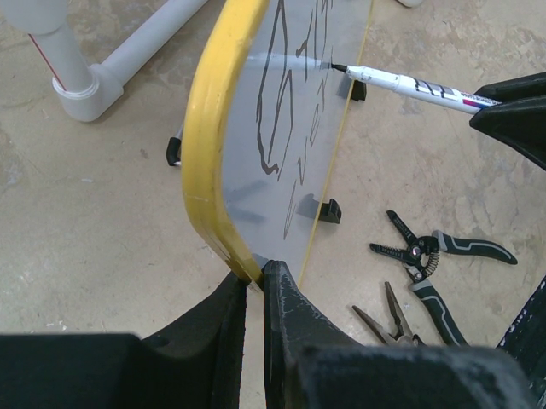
Prompt: How far away does the surface at (30, 34) sit from the point where this was shot?
Response: The camera is 8.7 inches from the surface at (30, 34).

Prompt: Taking depth into account, what's the distance between the surface at (30, 34) and the surface at (175, 256)?
Response: Approximately 7.4 inches.

Prompt: Is it the surface at (99, 192) or the surface at (467, 179) that's closer to the camera?
Response: Closer: the surface at (99, 192)

Prompt: The surface at (104, 257) — depth?
Response: 12.0 inches from the camera.

Prompt: Is the surface at (264, 25) farther from the camera than the surface at (175, 256), or is it the other way around?
Response: The surface at (175, 256) is the farther one.

Prompt: Estimate the distance between the camera and the surface at (74, 95).
Response: That's 11.4 inches.

Prompt: How far is the surface at (264, 25) away from the surface at (99, 192)?
Response: About 11.3 inches.

